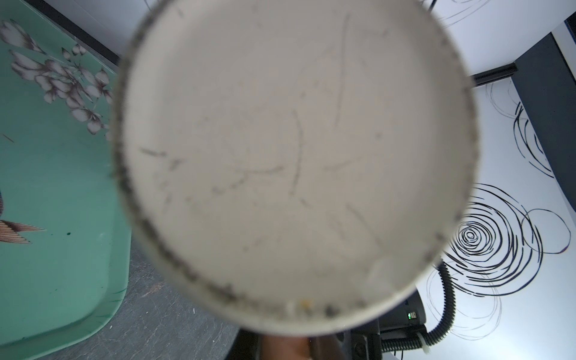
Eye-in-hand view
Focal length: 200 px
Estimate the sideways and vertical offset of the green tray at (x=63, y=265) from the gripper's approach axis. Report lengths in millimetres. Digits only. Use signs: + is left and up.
[222, -71]

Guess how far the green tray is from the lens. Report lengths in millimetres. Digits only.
200

